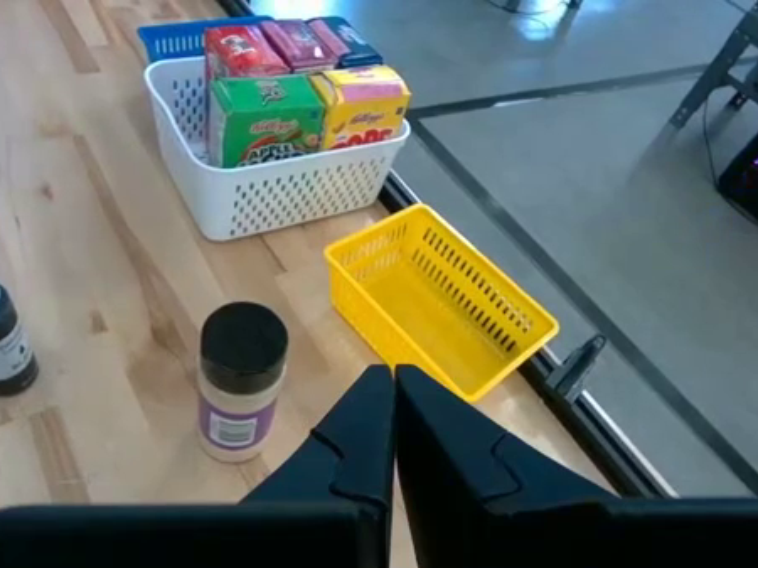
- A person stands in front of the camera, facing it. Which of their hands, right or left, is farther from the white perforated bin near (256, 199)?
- Left
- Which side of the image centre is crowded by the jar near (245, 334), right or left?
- Left
